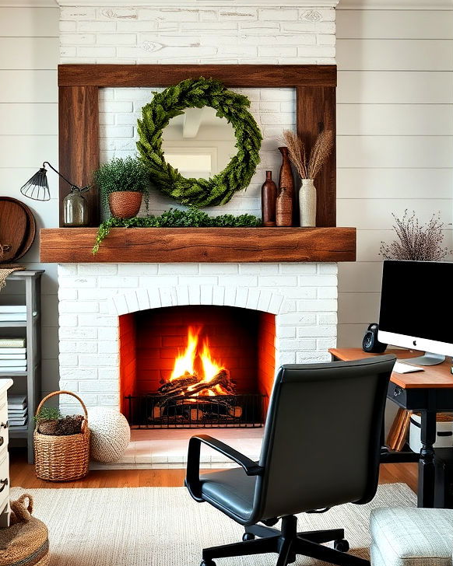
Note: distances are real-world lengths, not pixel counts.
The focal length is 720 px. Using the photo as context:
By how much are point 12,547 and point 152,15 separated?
3.25 m

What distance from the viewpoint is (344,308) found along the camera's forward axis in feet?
15.9

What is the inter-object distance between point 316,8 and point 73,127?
5.50 feet

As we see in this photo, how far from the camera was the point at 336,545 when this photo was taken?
3069mm

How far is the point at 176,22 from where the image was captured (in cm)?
454

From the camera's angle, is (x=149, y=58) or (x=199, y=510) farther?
(x=149, y=58)

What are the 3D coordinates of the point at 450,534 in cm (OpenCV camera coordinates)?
(69, 77, 222)

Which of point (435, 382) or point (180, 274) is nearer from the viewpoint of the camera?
point (435, 382)

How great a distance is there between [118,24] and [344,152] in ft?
5.39

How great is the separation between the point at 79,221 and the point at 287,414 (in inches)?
92.7

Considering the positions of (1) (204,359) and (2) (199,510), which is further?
(1) (204,359)

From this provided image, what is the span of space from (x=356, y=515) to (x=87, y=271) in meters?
2.11

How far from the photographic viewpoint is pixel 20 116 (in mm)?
4693

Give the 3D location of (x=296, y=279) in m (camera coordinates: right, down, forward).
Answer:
(0.44, -0.02, 4.52)

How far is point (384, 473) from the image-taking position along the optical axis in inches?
171

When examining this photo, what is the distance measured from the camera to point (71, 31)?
4.48 m

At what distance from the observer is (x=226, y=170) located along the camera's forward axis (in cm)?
451

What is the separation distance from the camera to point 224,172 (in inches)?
178

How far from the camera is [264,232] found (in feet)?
14.4

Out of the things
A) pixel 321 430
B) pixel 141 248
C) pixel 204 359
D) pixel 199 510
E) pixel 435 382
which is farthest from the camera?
pixel 204 359

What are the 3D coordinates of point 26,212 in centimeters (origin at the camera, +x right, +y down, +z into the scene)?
(-130, -46, 468)

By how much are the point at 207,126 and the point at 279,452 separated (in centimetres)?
262

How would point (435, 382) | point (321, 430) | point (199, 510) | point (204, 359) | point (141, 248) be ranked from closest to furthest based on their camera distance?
point (321, 430), point (435, 382), point (199, 510), point (141, 248), point (204, 359)
